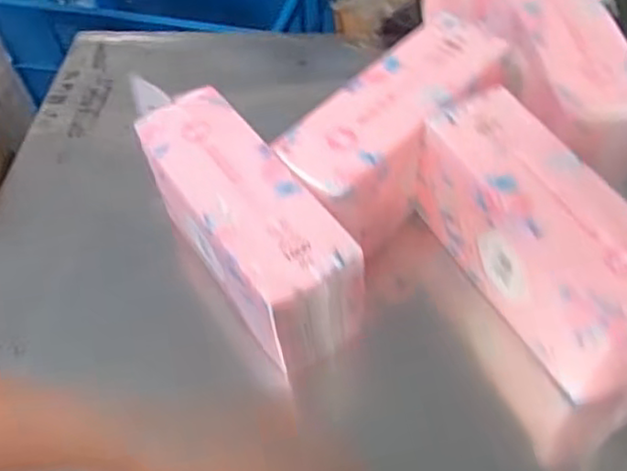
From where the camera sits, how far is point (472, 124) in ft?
1.913

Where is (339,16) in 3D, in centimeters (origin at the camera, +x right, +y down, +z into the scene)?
(3.3, -27.7, 85.4)

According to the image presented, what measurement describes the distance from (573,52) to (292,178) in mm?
299

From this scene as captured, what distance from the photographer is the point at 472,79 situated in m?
0.619

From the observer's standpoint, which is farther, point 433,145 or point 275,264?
point 433,145

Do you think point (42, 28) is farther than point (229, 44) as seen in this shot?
Yes

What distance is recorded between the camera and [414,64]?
0.647 m

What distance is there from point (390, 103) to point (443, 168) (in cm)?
8.1

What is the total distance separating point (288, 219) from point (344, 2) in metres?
0.433

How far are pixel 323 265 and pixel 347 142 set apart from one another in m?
0.134

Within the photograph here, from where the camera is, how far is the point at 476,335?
30.03 inches

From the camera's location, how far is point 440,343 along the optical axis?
777 mm

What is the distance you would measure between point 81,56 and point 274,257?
0.510m

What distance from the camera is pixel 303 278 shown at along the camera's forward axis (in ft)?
1.684

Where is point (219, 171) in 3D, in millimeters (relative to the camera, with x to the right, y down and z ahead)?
(-82, -55, 586)

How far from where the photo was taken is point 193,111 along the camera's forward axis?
628 mm

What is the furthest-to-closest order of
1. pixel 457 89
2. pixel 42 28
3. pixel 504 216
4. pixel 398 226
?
1. pixel 42 28
2. pixel 398 226
3. pixel 457 89
4. pixel 504 216

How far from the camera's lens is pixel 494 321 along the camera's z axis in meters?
0.762

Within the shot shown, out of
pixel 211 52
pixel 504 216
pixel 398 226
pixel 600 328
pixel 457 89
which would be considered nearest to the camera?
pixel 600 328

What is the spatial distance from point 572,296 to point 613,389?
4.12 inches

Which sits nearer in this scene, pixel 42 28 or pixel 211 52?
pixel 211 52

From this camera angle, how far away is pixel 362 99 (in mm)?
619

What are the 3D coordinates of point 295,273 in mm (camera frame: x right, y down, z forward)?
(-14, 29, 516)
